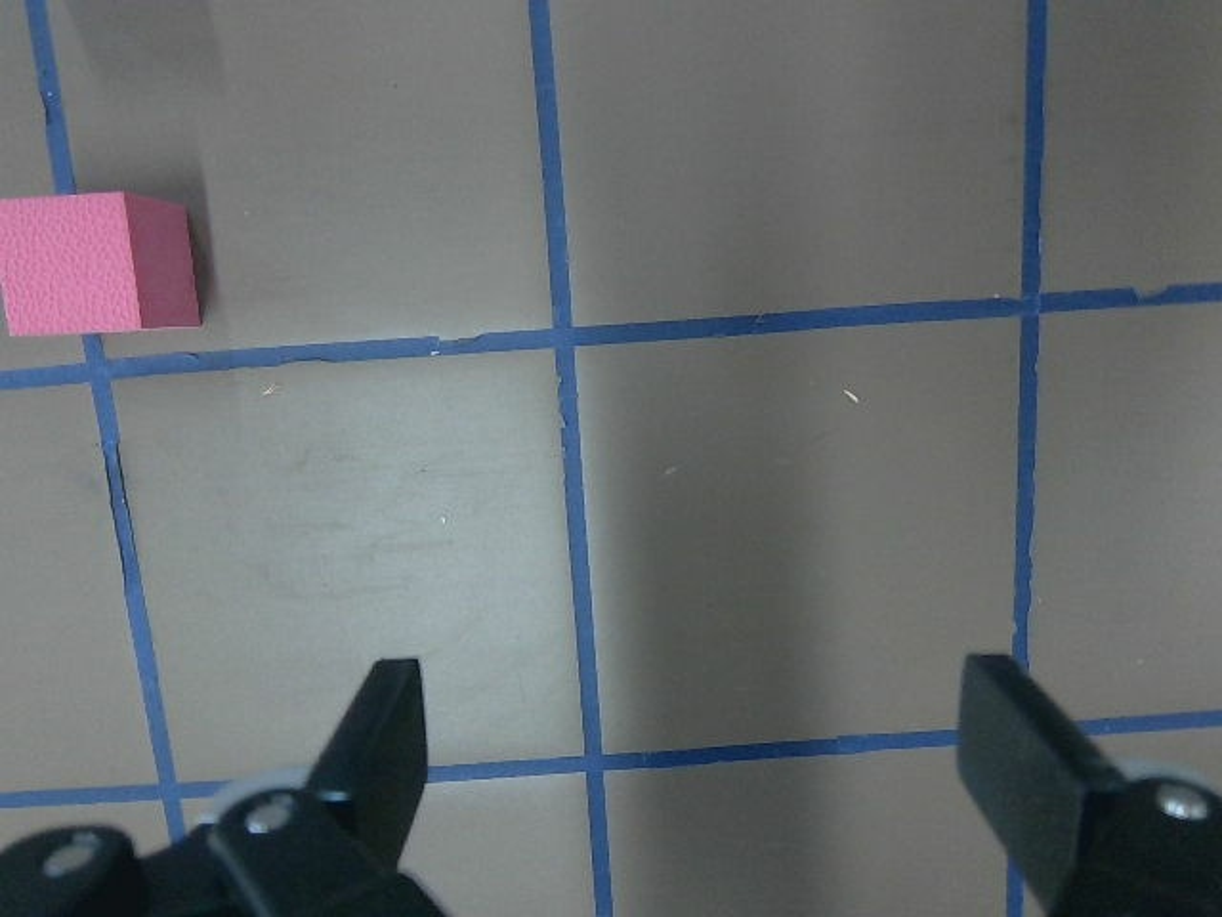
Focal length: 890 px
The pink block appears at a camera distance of three hundred ninety-one millimetres.
